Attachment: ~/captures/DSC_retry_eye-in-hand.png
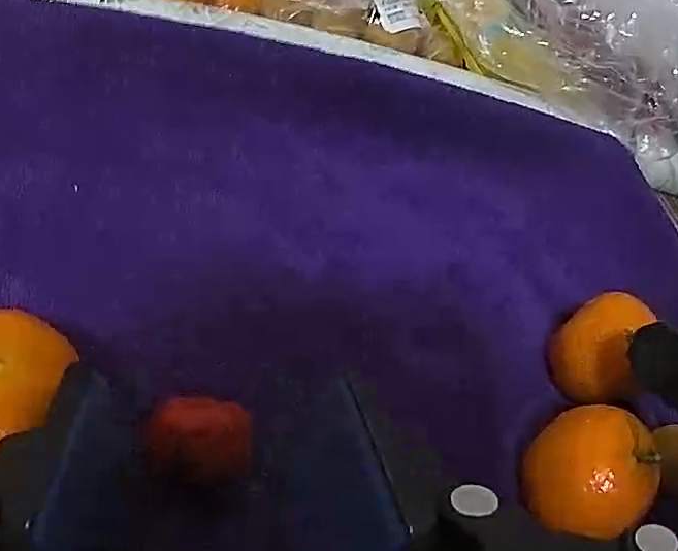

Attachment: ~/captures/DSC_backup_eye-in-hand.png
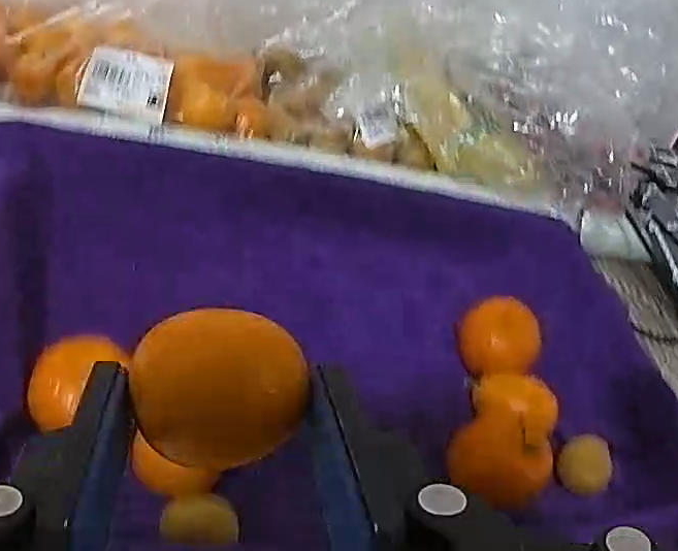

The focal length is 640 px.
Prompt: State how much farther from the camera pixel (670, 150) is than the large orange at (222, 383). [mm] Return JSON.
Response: {"answer_mm": 595}

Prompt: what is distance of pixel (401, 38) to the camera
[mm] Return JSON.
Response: {"answer_mm": 403}

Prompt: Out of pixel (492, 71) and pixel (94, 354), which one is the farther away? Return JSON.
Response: {"answer": "pixel (492, 71)"}

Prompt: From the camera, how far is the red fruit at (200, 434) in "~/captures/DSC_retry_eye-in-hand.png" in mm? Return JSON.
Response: {"answer_mm": 135}

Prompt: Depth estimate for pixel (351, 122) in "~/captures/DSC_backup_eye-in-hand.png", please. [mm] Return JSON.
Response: {"answer_mm": 385}

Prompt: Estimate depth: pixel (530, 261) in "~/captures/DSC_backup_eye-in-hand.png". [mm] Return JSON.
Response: {"answer_mm": 381}

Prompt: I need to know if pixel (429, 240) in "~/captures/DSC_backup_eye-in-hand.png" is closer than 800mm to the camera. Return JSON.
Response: {"answer": true}

